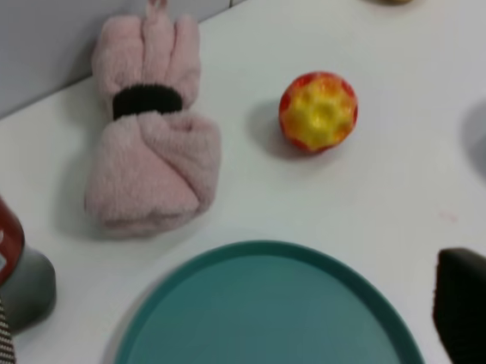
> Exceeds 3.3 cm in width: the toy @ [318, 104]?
yes
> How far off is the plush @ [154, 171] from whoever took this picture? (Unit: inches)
15.1 in
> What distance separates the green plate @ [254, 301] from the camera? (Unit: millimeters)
385 mm
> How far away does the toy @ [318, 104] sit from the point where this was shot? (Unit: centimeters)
42.8 cm
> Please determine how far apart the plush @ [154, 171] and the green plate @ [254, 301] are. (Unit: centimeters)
12.1 cm
